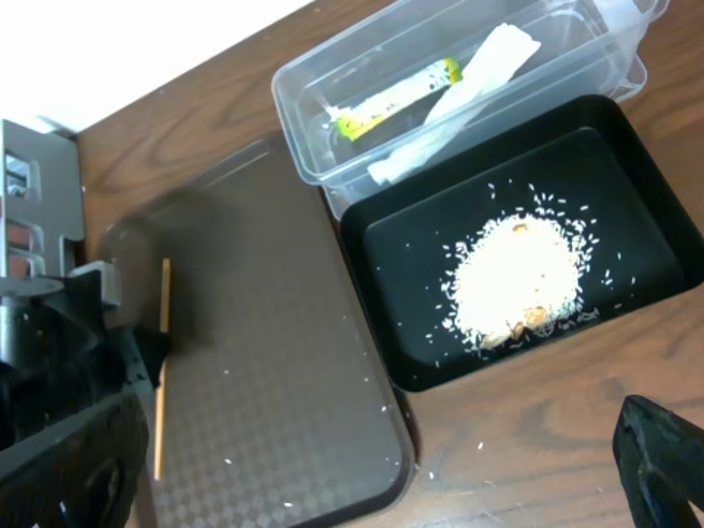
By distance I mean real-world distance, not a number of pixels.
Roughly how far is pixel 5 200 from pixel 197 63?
282mm

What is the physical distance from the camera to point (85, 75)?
0.61 metres

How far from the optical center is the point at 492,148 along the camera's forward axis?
17.46 inches

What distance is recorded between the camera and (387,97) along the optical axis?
1.577 ft

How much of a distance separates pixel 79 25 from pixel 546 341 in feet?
1.96

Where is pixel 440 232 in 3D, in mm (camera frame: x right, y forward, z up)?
(87, 460, 31)

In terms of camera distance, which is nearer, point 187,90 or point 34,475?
point 34,475

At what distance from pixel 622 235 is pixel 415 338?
0.20m

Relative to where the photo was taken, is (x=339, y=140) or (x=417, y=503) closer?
(x=417, y=503)

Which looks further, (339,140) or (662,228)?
(339,140)

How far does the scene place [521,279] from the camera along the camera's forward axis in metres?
0.42

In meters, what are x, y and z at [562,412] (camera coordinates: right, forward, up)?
(0.175, 0.387, -0.124)

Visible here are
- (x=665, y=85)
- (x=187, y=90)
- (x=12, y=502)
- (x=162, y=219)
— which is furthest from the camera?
(x=187, y=90)

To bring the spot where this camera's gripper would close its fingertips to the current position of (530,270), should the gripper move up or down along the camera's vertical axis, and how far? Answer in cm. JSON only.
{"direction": "up", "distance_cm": 2.9}

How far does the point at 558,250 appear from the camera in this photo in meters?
0.42

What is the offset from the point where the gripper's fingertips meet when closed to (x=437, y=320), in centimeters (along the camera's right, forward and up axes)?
(7.6, 34.7, -1.8)

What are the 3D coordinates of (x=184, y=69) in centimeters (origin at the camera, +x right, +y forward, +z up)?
(-22.2, 63.9, 25.9)

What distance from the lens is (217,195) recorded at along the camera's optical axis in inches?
22.41

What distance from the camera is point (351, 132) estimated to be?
19.54 inches

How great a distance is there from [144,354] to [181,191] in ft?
0.75

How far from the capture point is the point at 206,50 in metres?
0.62

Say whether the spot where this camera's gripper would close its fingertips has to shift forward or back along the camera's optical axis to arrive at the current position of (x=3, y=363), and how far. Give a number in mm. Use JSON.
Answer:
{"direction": "forward", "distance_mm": 232}

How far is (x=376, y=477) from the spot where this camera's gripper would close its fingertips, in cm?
36.7

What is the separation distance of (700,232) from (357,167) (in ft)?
0.97

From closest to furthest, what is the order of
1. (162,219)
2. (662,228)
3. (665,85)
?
(662,228) < (665,85) < (162,219)

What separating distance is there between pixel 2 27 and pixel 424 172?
48.2 cm

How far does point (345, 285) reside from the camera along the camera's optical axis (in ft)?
1.58
